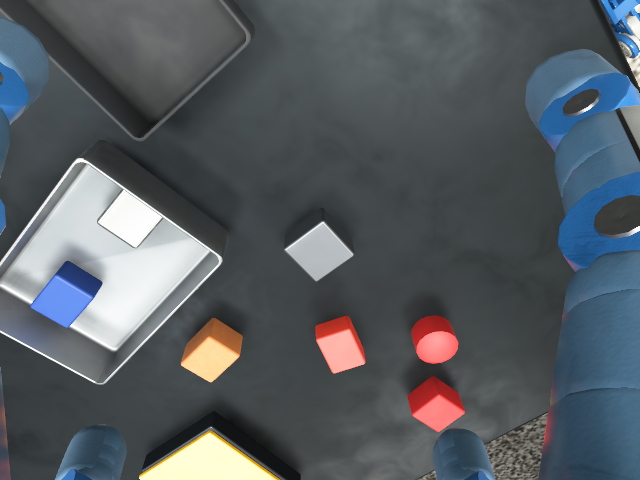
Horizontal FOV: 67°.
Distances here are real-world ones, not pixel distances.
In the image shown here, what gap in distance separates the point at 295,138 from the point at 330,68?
0.212ft

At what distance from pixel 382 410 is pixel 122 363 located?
30.3cm

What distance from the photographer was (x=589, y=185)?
0.073 meters

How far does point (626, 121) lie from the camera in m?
0.078

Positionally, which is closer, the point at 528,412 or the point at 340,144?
the point at 340,144

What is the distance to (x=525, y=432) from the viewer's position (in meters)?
1.861

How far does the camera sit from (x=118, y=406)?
0.566 m

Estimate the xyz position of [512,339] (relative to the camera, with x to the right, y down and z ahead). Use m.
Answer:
(0.213, 0.110, 0.538)

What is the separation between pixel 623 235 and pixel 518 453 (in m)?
2.173

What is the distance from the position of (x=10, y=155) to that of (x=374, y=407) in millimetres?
460

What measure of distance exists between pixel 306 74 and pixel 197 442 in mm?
416

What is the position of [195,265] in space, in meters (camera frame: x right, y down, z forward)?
(-0.121, 0.025, 0.472)

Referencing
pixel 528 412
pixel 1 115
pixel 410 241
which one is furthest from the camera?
pixel 528 412

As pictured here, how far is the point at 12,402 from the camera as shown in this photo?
0.556 meters

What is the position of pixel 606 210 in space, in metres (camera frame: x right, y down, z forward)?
(0.039, -0.004, 0.066)

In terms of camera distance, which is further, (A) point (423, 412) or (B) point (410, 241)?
(A) point (423, 412)

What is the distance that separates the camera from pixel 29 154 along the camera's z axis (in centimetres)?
41.7

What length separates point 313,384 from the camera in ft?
1.838

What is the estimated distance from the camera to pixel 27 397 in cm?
55.3

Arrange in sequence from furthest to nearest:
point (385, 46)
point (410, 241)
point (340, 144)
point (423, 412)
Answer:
point (423, 412) → point (410, 241) → point (340, 144) → point (385, 46)

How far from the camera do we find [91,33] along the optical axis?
0.370m

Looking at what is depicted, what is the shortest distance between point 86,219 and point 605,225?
0.457 meters

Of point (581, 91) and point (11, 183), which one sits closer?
point (581, 91)
